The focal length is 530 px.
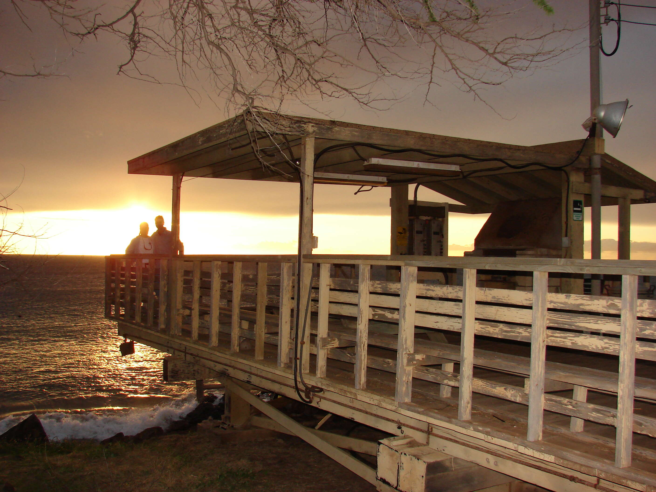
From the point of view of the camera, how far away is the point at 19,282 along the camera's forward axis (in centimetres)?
424

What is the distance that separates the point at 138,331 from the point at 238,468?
10.7 ft

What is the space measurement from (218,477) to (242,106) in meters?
4.91

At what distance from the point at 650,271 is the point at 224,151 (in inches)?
193

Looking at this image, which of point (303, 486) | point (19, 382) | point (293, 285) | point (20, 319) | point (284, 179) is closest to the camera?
point (293, 285)

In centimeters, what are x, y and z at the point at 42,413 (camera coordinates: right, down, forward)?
(-889, 522, 1642)

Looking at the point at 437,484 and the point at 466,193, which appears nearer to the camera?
the point at 437,484

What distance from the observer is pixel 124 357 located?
31719 mm

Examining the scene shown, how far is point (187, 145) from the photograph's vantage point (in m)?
6.33

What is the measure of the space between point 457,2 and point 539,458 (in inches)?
134

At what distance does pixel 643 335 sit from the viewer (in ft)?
8.95

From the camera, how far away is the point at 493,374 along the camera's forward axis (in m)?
5.66

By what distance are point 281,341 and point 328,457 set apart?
334 centimetres

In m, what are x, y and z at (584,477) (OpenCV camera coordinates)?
(1.45, 1.31, 2.97)

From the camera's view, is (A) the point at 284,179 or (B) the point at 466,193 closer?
(A) the point at 284,179

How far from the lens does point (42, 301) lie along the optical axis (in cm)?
6178

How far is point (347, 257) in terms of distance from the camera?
4695 millimetres

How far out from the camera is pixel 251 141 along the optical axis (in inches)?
179

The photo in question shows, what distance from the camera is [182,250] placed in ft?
29.5

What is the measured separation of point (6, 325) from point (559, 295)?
49209 mm

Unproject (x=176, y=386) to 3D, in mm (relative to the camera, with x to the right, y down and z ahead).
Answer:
(-6264, 5820, 21859)

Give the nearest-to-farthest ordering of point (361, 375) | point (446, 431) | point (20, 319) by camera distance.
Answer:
point (446, 431), point (361, 375), point (20, 319)

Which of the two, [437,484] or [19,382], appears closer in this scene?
[437,484]
